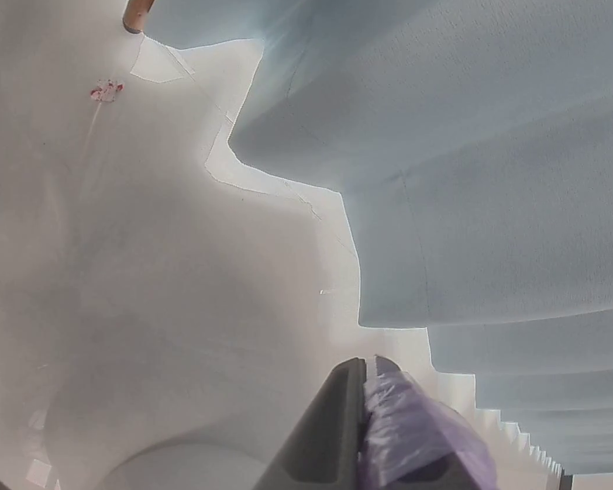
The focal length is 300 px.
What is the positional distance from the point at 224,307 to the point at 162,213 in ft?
0.304

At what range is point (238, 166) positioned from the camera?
289 millimetres

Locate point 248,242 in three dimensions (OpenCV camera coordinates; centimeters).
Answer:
(-5.4, -0.2, 28.7)

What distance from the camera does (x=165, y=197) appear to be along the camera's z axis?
9.38 inches

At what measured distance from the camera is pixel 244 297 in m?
0.276

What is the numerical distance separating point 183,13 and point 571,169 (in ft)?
1.046

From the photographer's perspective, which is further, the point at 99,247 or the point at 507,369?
the point at 507,369

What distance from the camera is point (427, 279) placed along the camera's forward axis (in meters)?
0.277

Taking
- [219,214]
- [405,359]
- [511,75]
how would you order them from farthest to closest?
[405,359], [219,214], [511,75]

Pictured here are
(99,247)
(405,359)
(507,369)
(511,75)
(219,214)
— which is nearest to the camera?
(511,75)

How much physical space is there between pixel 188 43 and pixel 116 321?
0.734ft

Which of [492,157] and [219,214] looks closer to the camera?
[492,157]

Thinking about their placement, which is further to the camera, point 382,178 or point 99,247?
point 382,178

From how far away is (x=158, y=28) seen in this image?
0.195 meters

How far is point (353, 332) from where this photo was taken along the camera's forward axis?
367mm

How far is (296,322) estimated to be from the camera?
31.1 cm

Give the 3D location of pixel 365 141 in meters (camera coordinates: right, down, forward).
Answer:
(0.043, -0.079, 0.218)

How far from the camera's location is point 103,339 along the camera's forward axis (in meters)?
0.196

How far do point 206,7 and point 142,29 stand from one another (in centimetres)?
6.1

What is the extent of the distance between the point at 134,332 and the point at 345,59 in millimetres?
233

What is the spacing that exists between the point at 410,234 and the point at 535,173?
130 mm

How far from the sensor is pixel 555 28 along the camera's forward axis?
0.094 m

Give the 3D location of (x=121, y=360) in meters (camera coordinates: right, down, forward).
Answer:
(-0.133, 0.084, 0.201)
